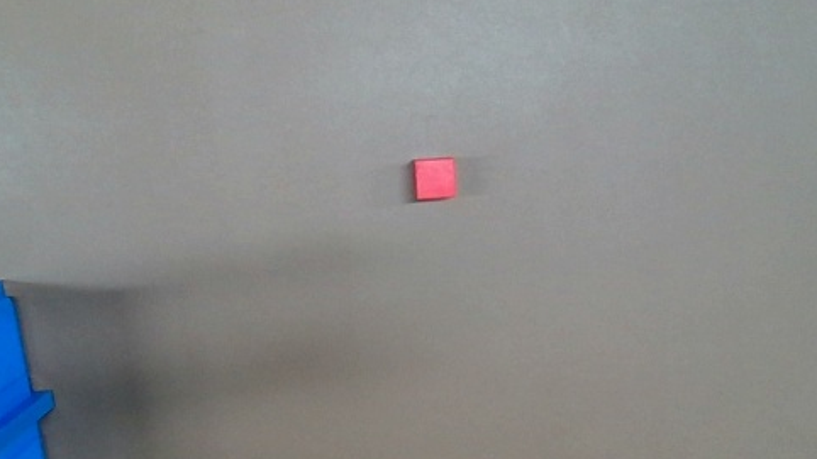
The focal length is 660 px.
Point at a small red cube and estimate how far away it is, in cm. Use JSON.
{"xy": [433, 173], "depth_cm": 58.3}
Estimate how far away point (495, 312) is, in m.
0.643
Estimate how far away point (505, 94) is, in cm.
60.2
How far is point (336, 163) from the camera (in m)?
0.612
